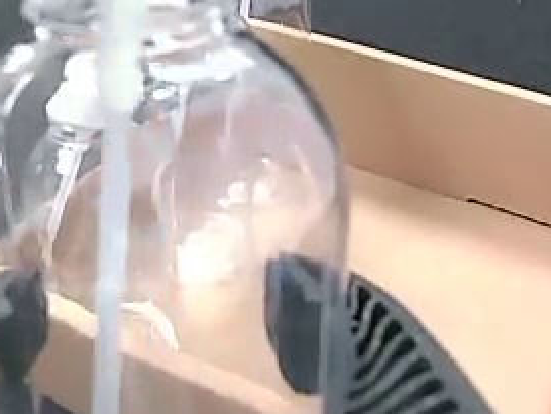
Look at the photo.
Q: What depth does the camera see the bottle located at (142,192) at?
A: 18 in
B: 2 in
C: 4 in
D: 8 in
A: C
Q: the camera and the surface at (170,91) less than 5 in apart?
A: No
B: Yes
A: B
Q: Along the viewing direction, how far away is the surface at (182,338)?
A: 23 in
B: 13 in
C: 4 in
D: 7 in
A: C
